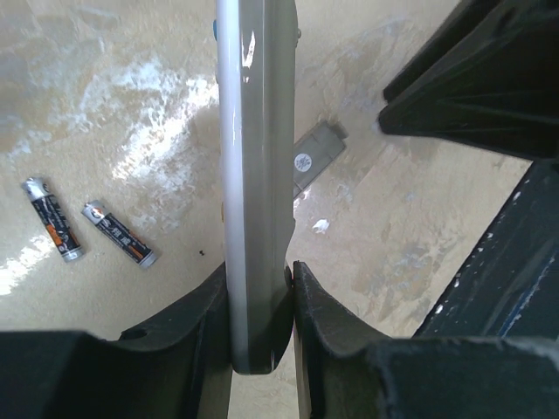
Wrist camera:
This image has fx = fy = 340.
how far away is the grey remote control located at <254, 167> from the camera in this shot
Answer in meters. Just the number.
0.093
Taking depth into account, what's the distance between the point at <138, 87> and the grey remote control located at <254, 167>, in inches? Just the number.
4.9
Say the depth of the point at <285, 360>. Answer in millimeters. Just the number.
211
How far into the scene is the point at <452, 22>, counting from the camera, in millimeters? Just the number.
143
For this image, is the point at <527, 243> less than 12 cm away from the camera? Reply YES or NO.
NO.
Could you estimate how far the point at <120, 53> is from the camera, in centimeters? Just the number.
17.7
